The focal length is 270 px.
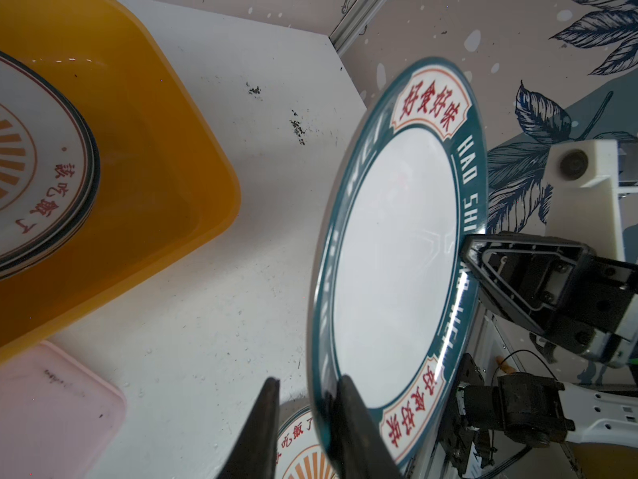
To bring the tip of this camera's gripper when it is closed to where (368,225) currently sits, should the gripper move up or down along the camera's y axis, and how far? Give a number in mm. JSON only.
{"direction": "up", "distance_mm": 54}

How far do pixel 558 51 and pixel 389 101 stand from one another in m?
0.622

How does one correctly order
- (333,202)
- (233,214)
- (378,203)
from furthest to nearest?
(233,214) → (378,203) → (333,202)

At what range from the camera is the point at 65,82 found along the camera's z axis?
0.252 m

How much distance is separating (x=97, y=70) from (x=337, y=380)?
372 millimetres

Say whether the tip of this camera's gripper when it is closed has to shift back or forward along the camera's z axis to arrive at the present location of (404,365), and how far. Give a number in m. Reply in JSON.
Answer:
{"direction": "forward", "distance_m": 0.065}

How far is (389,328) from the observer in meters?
0.143

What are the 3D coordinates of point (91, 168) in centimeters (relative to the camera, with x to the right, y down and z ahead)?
(-18.6, -5.4, 21.0)

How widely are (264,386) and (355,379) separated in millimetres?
43

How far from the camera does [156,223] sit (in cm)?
26.9

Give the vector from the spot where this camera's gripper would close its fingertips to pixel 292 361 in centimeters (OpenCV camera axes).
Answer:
(-2.7, 8.7, 22.9)

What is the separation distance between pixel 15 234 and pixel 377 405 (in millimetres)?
252

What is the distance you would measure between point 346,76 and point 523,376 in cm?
66.4

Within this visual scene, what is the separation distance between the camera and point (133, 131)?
280 mm

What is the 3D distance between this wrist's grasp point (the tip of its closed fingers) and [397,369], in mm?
78

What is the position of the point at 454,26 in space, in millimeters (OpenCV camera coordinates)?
(281, -414, 563)

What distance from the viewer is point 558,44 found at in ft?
1.596

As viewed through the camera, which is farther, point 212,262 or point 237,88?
point 237,88

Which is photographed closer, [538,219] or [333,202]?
[333,202]

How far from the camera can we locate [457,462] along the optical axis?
450 mm

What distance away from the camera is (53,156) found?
204mm

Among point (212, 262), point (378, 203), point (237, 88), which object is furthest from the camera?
point (237, 88)

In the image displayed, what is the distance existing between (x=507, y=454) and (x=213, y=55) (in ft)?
2.825

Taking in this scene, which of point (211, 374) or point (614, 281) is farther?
point (211, 374)

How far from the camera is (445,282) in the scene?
7.67 inches

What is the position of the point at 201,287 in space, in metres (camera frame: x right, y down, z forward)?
(-0.125, 0.047, 0.281)

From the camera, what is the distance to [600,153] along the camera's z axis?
0.646ft
